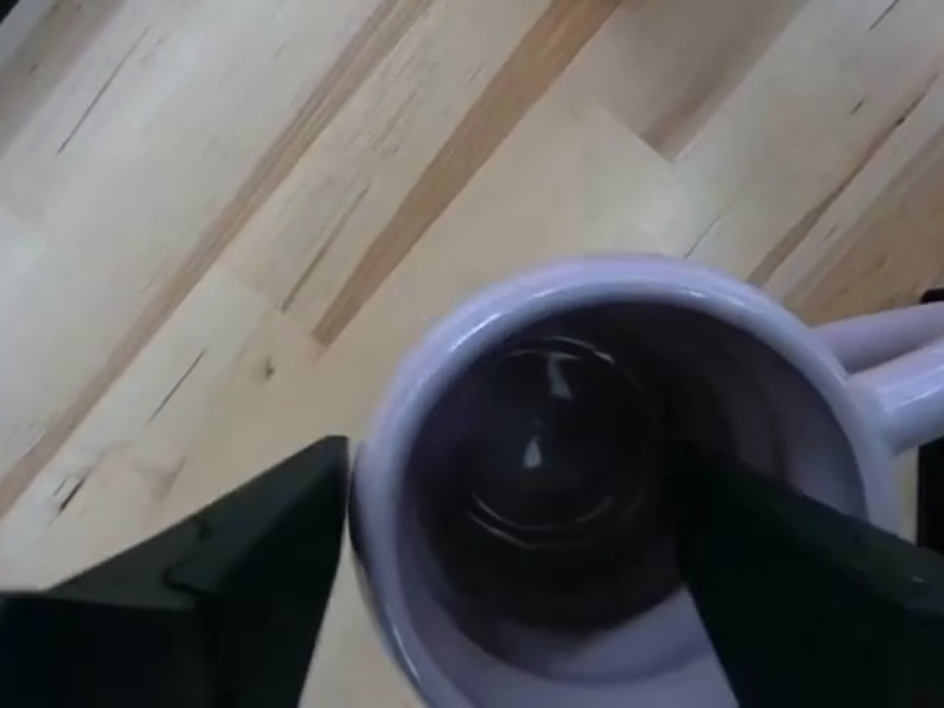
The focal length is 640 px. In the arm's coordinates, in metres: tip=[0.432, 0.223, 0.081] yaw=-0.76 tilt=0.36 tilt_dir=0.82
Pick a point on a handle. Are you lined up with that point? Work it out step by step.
Handle: pixel (939, 360)
Going straight down, the gripper lands at: (511, 454)
Error right in the picture: about 0.063 m
Error up in the picture: about 0.018 m
Picture right, in the arm's axes = (cos(yaw), sin(yaw)) = (cos(-0.76), sin(-0.76)) = (0.725, -0.689)
Picture up, in the arm's axes = (-sin(yaw), cos(yaw)) = (0.689, 0.725)
Move = error right * picture right + error up * picture up = 0.063 * (0.725, -0.689) + 0.018 * (0.689, 0.725) = (0.058, -0.030) m
New position = tip + move = (0.432, 0.223) + (0.058, -0.030) = (0.490, 0.193) m
Distance to move = sqrt(0.058^2 + (-0.030)^2) = 0.065 m
Lined up (within 0.02 m)? 0.065 >= 0.02, so no
